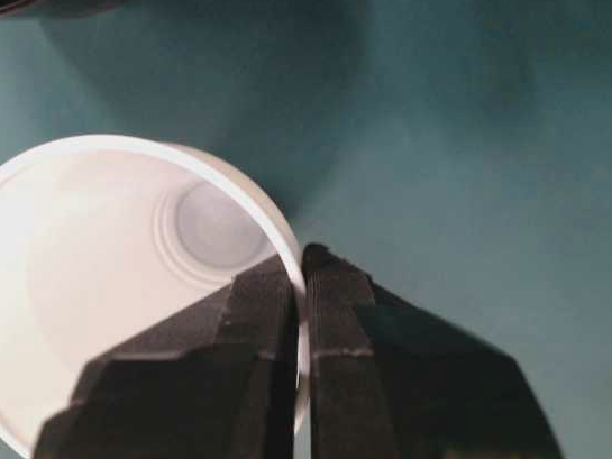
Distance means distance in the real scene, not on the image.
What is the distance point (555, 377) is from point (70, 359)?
14.6 cm

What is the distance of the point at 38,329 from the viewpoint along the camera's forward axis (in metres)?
0.14

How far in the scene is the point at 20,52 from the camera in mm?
205

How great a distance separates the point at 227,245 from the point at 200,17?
65 mm

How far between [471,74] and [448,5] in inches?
0.77

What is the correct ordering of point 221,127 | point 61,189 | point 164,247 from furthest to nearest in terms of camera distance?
point 221,127, point 164,247, point 61,189

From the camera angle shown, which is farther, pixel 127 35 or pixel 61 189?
pixel 127 35

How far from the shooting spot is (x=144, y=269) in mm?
166

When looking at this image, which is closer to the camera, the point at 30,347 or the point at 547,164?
the point at 30,347

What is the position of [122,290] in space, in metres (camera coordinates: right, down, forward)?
(-0.042, 0.014, 0.161)

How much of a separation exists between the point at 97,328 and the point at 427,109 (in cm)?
10.6

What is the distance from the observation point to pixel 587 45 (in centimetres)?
18.9

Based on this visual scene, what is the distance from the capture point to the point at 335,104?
20.0 centimetres

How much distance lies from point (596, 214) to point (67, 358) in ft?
0.49

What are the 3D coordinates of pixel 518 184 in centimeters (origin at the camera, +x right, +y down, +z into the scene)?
(6.1, -1.3, 20.1)

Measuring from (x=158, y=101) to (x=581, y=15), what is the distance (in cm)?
11.9

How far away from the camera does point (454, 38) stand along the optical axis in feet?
0.63

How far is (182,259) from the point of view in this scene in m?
0.17

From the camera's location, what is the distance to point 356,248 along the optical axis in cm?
21.1

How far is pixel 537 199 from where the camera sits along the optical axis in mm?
202

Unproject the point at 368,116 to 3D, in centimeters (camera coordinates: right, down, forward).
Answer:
(1.8, -3.2, 20.0)

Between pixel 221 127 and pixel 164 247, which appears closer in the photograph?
pixel 164 247

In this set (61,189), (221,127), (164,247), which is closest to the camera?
(61,189)
